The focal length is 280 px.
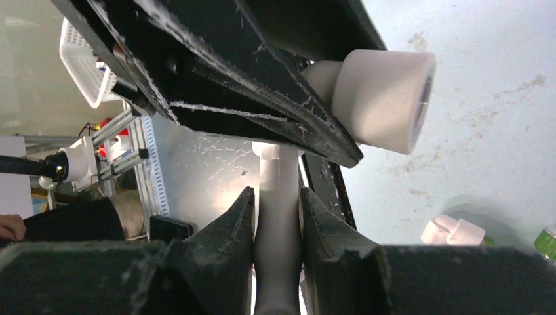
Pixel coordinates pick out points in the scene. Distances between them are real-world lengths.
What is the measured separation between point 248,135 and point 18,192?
1.932 m

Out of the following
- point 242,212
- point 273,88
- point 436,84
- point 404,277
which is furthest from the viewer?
point 436,84

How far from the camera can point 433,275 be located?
0.031 meters

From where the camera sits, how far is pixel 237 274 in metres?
0.081

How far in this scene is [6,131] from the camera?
171.0cm

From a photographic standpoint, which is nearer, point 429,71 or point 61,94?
point 429,71

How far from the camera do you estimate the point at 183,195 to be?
2.269ft

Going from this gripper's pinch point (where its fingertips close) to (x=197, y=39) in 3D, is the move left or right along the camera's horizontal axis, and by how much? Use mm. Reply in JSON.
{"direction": "left", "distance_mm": 19}

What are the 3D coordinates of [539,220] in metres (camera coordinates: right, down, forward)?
(0.306, 0.074, 0.330)

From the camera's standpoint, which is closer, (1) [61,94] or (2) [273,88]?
(2) [273,88]

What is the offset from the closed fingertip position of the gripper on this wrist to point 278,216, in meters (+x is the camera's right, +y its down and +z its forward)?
(0.000, 0.006, -0.032)

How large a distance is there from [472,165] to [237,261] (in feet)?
1.275

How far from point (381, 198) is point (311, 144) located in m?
0.352

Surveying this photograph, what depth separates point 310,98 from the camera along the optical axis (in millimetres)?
94

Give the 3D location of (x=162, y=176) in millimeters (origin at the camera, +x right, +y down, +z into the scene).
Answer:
(-310, 50, 738)

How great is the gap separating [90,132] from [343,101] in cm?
221.8

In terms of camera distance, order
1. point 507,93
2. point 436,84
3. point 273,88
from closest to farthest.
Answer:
point 273,88 < point 507,93 < point 436,84

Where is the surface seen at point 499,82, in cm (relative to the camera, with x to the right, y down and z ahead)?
(27.2, -9.4, 34.7)

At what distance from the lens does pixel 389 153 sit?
424mm

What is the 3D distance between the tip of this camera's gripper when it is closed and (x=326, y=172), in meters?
0.339

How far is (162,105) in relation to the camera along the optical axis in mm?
108

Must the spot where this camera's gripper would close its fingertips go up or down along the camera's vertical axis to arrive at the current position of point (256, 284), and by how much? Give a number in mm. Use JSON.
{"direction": "down", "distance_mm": 32}

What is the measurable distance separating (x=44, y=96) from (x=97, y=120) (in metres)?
0.313

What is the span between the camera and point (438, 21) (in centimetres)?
38.1

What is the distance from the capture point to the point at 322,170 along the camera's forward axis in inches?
19.04

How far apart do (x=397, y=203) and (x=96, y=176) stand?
0.888 meters
